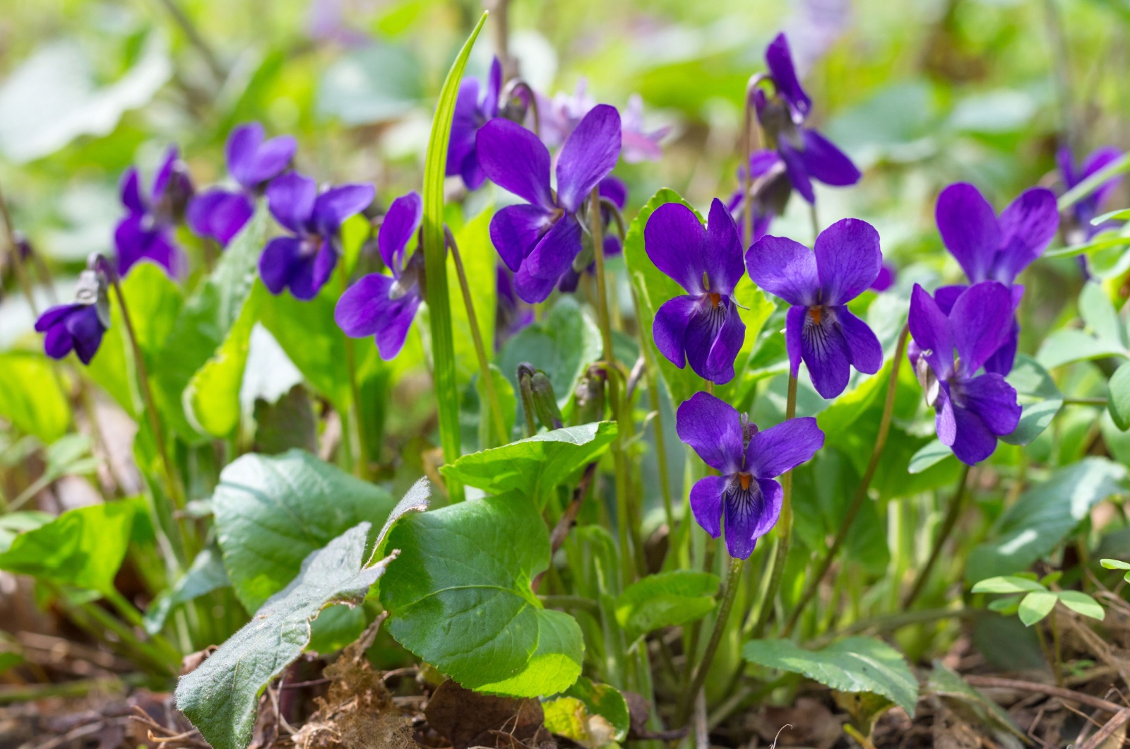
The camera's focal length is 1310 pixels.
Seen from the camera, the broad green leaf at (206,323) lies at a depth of 0.186m.
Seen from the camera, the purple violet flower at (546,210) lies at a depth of 0.144m.
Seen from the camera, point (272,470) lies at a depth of 0.162m.
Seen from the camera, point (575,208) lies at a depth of 0.142m.
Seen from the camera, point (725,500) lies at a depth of 0.136m.
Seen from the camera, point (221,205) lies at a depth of 0.197m.
